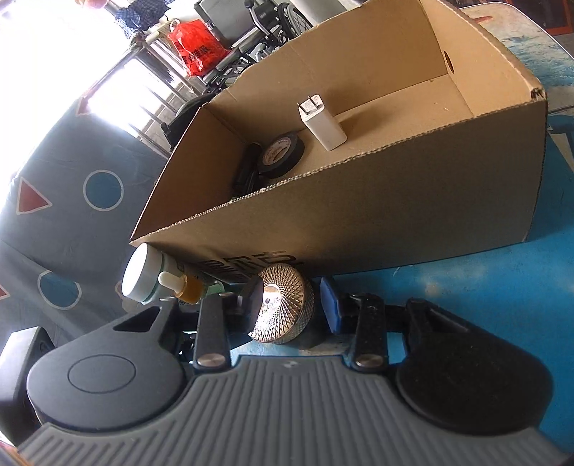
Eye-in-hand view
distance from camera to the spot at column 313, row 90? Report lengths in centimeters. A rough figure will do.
30 centimeters.

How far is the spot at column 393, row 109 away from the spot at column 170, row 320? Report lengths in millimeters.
287 millimeters.

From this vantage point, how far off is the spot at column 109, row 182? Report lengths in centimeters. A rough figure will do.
115 centimeters.

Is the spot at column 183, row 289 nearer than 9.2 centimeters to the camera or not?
No.

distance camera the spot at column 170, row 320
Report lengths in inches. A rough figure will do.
3 inches.

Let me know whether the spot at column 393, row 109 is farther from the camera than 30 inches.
No.

